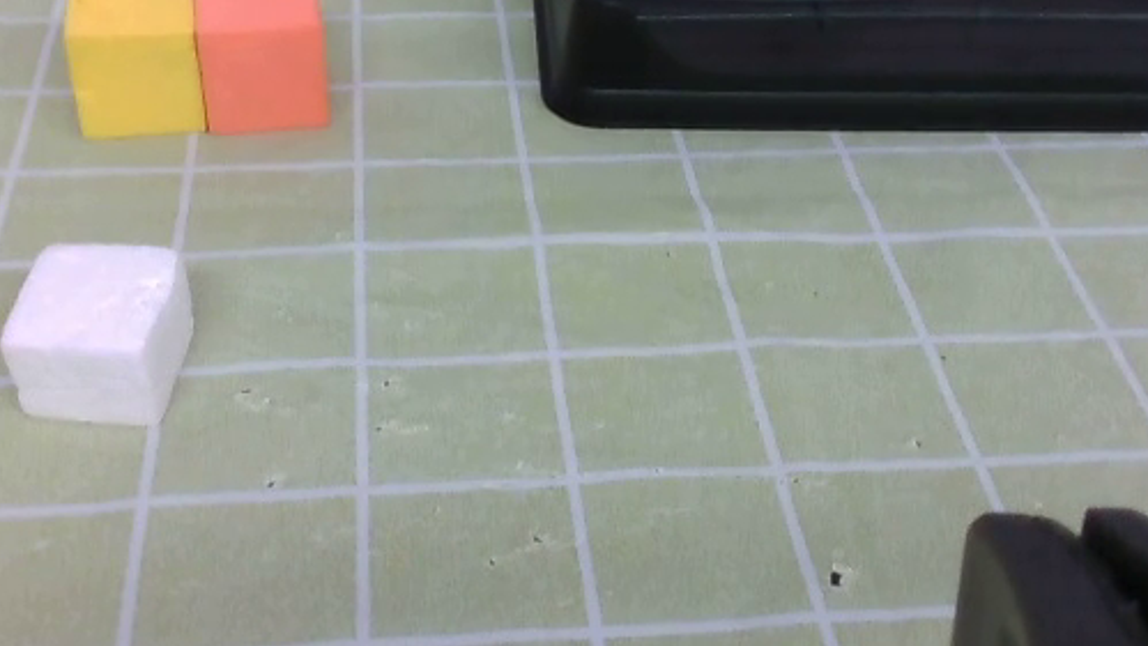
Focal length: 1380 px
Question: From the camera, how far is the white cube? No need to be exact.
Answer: about 0.32 metres

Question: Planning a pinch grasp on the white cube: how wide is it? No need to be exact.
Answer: about 0.04 metres

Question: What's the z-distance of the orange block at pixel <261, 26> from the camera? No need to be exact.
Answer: about 0.40 metres

